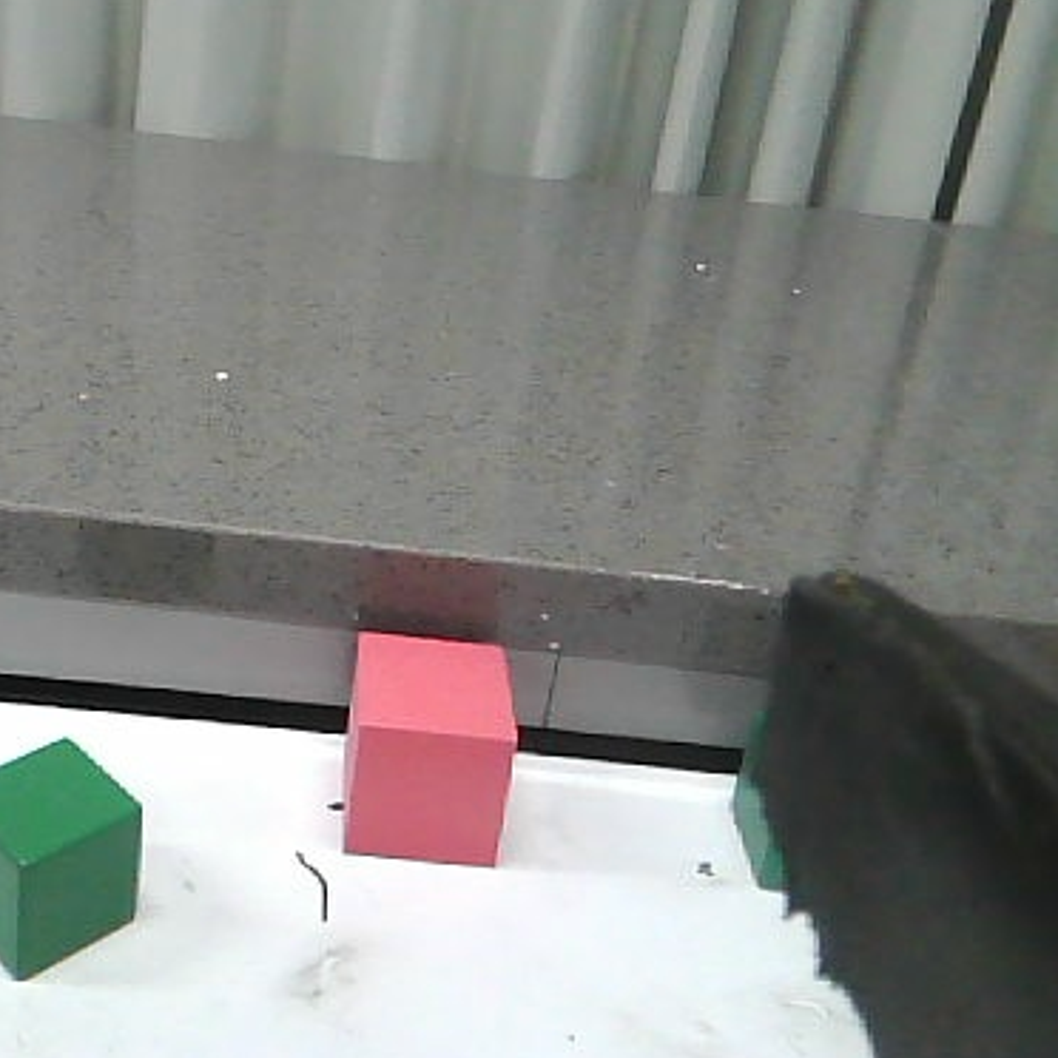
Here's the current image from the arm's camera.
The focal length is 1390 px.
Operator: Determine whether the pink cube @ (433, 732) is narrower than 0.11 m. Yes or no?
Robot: yes
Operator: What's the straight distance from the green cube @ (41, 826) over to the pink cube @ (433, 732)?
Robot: 0.143 m
